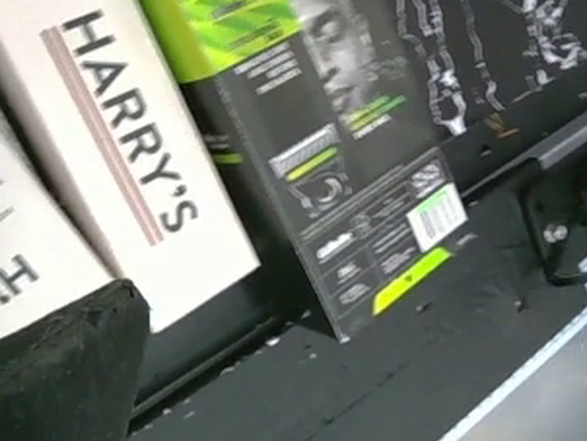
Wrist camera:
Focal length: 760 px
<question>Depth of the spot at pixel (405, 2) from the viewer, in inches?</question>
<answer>About 16.9 inches from the camera.</answer>
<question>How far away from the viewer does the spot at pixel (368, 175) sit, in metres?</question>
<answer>Roughly 0.357 metres.</answer>
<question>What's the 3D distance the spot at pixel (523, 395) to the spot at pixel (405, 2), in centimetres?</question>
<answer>Around 26.6 centimetres.</answer>
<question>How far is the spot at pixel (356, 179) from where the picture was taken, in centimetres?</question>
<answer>Approximately 35.3 centimetres.</answer>
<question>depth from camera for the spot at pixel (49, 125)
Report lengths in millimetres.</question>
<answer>Roughly 305 millimetres.</answer>
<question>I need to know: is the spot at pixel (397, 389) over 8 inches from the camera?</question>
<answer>Yes.</answer>
